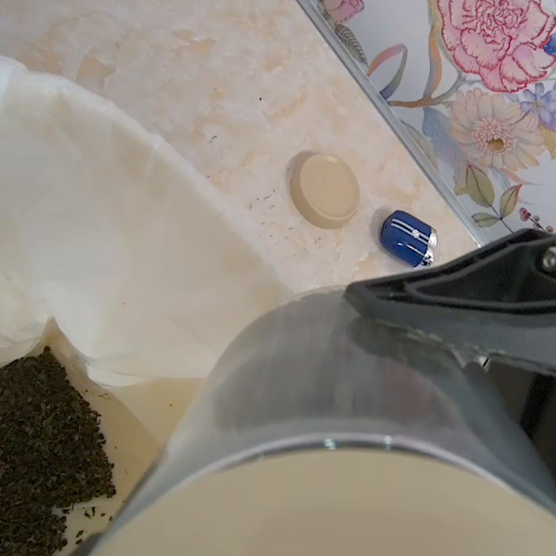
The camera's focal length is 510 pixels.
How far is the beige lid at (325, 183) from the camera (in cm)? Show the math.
Physical size ~ 9.1 cm
Edges: (325, 154), (325, 228)
Size in pixels = 228 - 154 = 74 px
Distance = focal length * physical size / size in pixels = 510 * 9.1 / 74 = 62.7 cm
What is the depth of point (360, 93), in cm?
68.1
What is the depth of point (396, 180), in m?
0.67
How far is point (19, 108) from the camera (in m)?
0.18
